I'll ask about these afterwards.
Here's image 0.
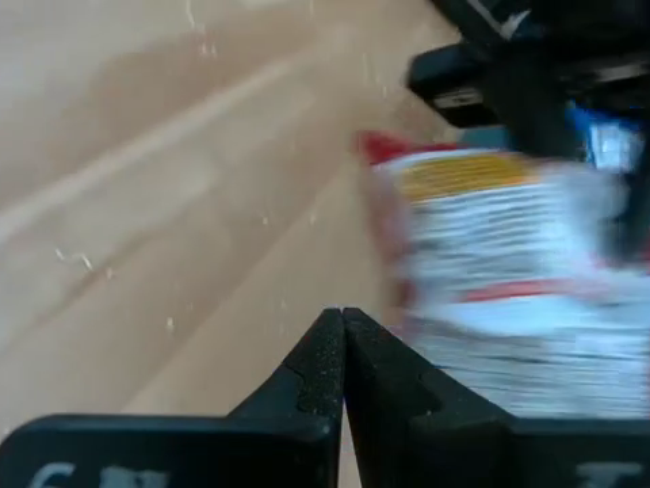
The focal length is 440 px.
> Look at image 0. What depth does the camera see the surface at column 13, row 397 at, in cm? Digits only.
15.1
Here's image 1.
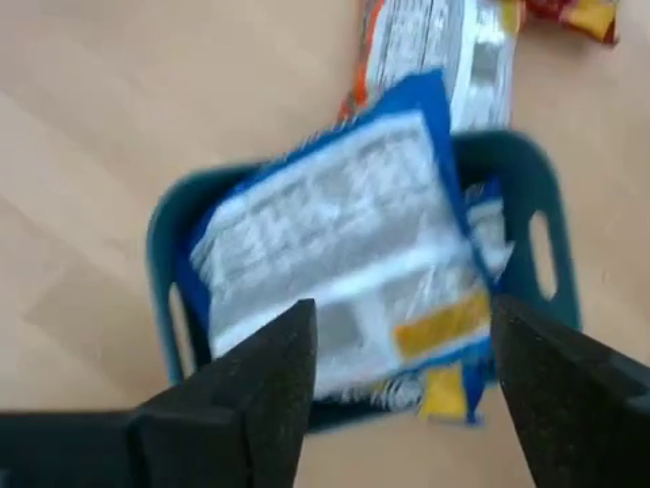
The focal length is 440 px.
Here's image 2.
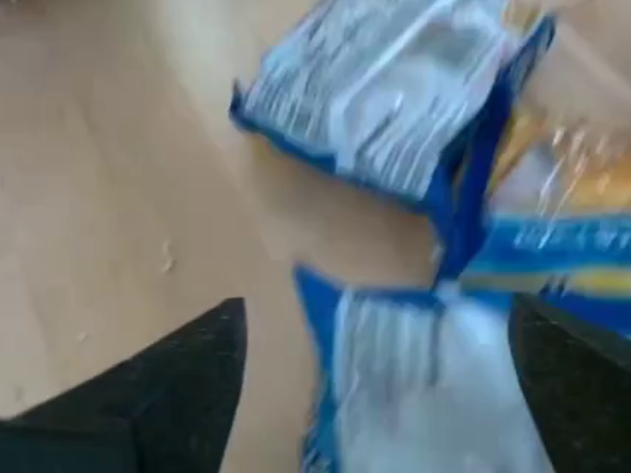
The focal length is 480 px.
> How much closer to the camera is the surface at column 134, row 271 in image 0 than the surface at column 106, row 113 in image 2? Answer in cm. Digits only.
3.2
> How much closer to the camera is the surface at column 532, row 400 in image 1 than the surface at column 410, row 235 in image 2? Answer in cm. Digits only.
11.5
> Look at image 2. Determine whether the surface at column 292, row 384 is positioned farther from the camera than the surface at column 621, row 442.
yes
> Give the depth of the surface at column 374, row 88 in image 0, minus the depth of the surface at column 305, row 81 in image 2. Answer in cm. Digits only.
22.5
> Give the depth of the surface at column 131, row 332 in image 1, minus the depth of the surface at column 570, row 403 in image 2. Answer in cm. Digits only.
19.1
